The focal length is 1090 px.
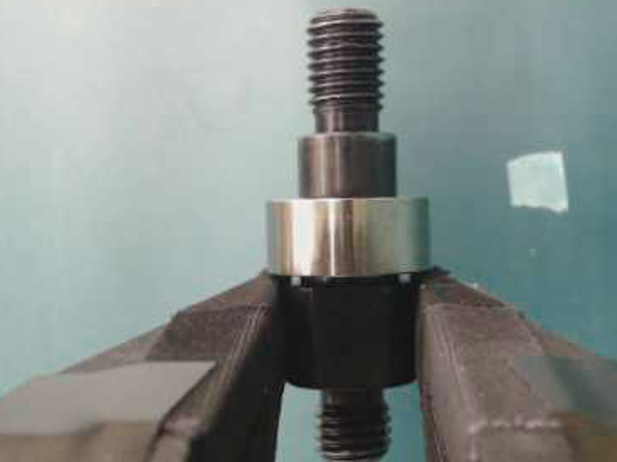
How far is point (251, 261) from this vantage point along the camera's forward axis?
0.228m

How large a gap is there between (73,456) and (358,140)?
0.280 feet

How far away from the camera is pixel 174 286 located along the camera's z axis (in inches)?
8.99

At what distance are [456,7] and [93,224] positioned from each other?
0.303ft

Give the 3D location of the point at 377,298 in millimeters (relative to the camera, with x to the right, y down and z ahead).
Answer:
(10, 9, 151)

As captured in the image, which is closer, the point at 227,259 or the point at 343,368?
the point at 343,368

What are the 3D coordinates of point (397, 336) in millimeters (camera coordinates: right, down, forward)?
(12, 15, 152)

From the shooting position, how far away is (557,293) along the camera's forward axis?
0.217 metres

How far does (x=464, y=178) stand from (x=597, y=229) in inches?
1.16

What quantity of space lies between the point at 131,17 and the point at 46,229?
53 mm

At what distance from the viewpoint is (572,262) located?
21.9cm

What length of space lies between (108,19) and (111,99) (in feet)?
0.067

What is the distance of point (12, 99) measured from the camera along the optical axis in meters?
0.249

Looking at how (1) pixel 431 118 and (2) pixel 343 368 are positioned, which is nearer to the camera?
(2) pixel 343 368

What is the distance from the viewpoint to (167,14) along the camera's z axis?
0.251m

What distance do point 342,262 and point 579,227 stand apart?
0.291ft

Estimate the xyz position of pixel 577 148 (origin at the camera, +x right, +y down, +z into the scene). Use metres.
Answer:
(0.056, -0.017, 0.227)

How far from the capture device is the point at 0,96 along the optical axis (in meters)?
0.249

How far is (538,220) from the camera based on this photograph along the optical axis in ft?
0.732

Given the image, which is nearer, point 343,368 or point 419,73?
point 343,368

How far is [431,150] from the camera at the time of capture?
0.231 meters
